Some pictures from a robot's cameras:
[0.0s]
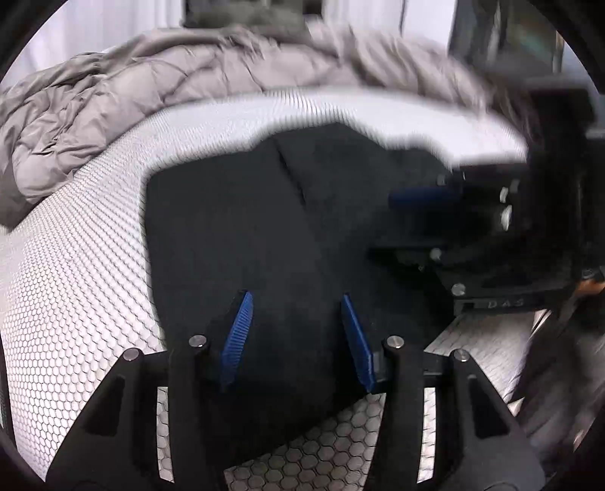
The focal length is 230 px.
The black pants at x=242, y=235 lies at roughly 6.4 inches from the camera.
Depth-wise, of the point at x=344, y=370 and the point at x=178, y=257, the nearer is the point at x=344, y=370.
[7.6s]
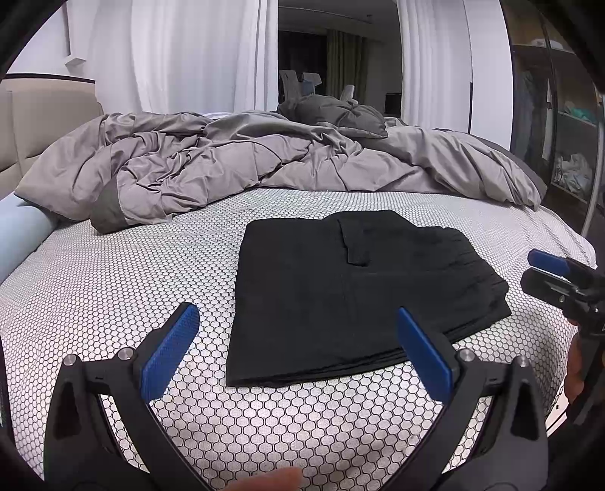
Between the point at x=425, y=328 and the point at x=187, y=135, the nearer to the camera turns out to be the point at x=425, y=328.
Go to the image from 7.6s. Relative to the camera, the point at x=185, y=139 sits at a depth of 27.8 inches.
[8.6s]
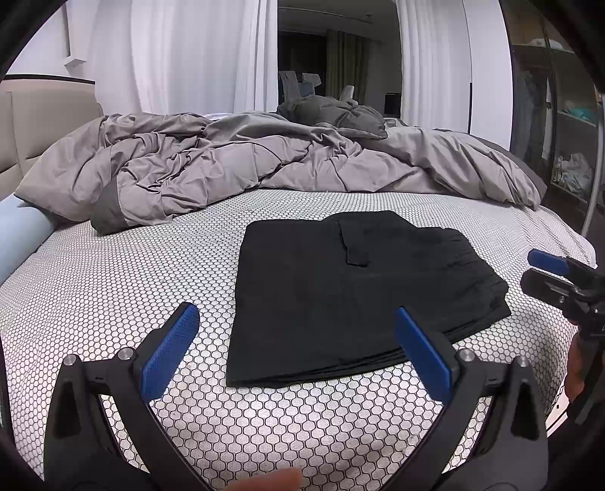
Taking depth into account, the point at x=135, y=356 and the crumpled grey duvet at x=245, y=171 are 23.4 inches apart.
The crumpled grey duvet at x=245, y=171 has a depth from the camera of 23.7 inches.
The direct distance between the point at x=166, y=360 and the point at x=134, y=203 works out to 21.3 inches.
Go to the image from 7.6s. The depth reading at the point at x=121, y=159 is 22.2 inches.
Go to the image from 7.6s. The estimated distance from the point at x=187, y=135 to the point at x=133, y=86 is 47.7 inches.
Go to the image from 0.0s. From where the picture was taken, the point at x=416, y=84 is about 17.0 inches away.
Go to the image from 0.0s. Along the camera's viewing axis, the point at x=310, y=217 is 6.7 inches out.
